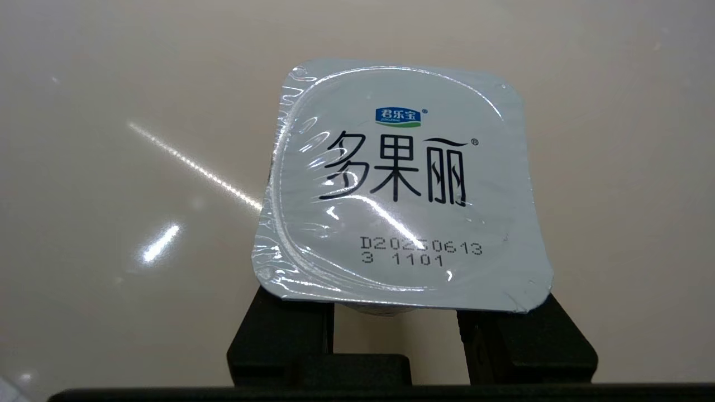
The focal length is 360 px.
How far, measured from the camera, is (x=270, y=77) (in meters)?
0.223

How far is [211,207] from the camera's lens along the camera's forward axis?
0.597 ft

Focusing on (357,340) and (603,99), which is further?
(603,99)

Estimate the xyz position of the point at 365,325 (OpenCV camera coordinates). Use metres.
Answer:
(0.003, 0.055, 0.163)

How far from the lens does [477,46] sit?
9.85 inches

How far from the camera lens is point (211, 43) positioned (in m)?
0.231

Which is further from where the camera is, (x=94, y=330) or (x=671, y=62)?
(x=671, y=62)

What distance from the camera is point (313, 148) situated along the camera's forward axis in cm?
9.3

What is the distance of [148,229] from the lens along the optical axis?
175 millimetres

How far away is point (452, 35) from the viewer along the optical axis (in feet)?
0.829

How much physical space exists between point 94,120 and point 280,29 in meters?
0.124

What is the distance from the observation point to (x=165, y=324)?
0.514ft

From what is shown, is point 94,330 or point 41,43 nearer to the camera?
point 94,330

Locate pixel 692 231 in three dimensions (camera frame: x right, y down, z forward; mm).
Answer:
(183, 16, 198)

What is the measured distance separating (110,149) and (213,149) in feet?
0.173

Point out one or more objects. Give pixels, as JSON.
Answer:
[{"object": "small squat white cup", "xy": [399, 187]}]

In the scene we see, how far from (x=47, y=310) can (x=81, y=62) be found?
0.147m

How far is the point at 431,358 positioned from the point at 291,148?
11.6 cm
